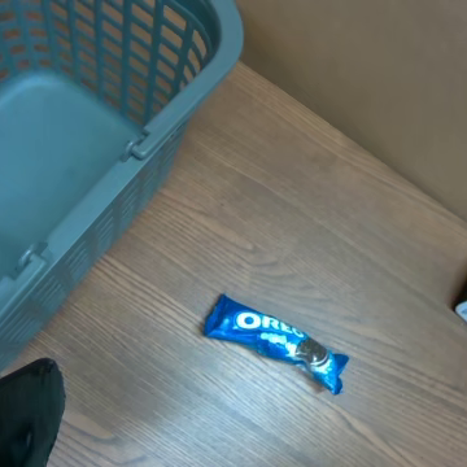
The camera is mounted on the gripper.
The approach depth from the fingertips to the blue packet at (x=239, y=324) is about 0.344 m.
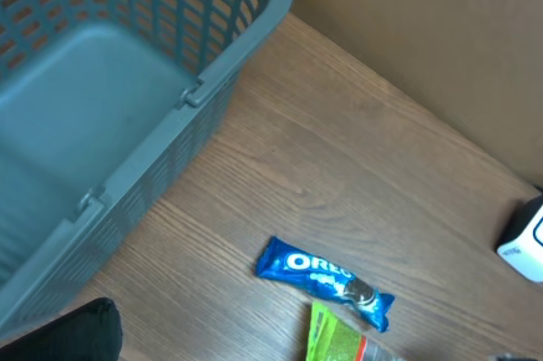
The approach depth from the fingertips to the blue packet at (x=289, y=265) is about 0.344 m.
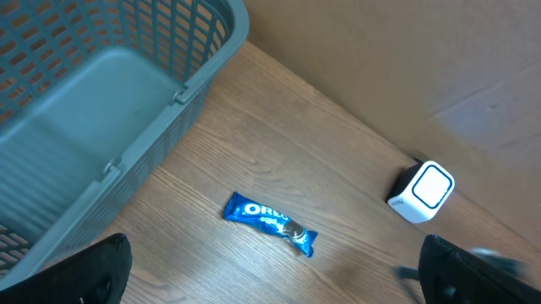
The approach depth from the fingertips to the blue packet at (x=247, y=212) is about 0.344 m.
